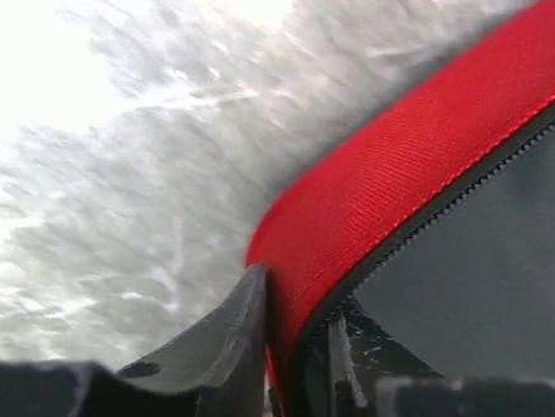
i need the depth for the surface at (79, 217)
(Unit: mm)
~206mm
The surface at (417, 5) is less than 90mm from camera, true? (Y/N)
N
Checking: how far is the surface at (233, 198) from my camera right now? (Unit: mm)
~214mm
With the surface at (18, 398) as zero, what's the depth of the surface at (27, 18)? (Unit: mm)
~145mm
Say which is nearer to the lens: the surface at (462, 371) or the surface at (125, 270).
the surface at (125, 270)
